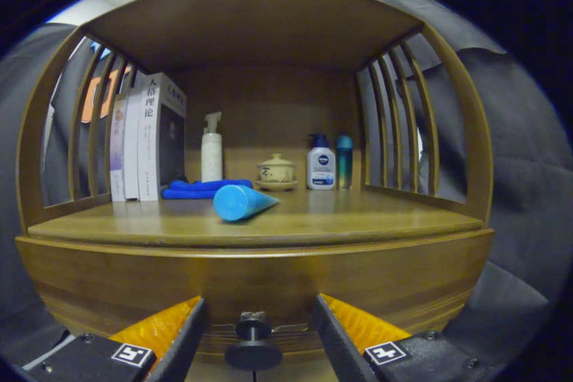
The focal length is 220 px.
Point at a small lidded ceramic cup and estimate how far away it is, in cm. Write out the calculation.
Position in the image: (275, 170)
Endpoints: (257, 172), (294, 172)
Size in pixels = 294 − 257 = 37 px
Physical size ≈ 7.0 cm
Distance = focal length × physical size ÷ size in pixels = 220 × 7.0 ÷ 37 = 41.6 cm
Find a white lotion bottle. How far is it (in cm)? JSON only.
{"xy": [321, 165], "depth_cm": 42.7}
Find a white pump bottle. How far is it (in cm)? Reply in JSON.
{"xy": [211, 151], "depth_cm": 41.0}
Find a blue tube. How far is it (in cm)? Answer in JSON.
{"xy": [242, 202], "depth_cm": 17.0}
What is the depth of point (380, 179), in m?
0.40
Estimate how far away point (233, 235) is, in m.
0.14
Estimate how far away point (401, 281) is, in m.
0.14
